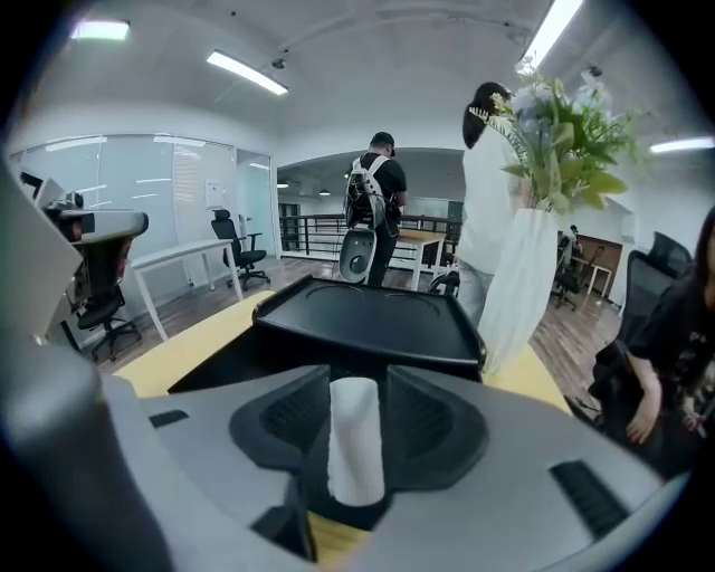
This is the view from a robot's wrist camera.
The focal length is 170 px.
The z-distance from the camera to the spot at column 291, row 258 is 3.6 m.
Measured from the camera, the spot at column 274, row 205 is 3.3 m away.
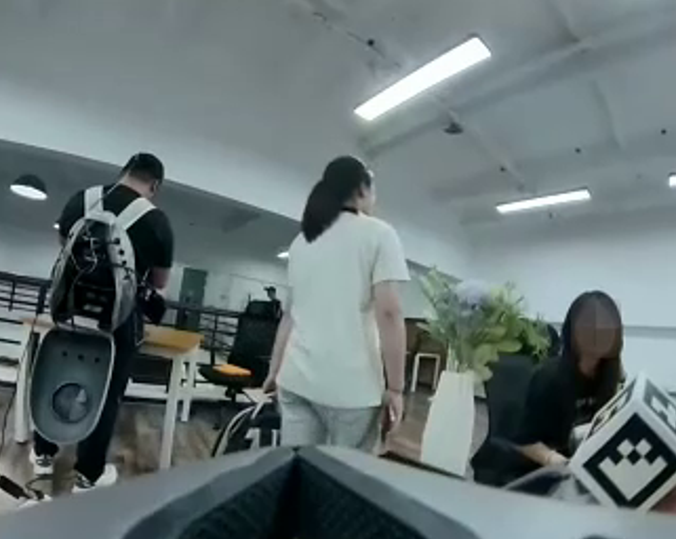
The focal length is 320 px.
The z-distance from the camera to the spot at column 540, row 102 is 2.9 m.
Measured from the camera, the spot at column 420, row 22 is 2.4 m away.
